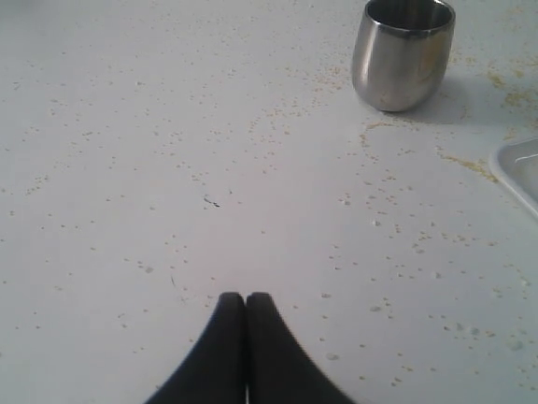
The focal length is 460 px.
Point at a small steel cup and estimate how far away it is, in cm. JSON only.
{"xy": [402, 50], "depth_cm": 34.9}
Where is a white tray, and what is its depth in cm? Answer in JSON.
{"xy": [514, 164], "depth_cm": 33.9}
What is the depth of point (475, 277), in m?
0.278
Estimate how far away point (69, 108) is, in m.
0.424
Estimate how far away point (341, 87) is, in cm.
42.5
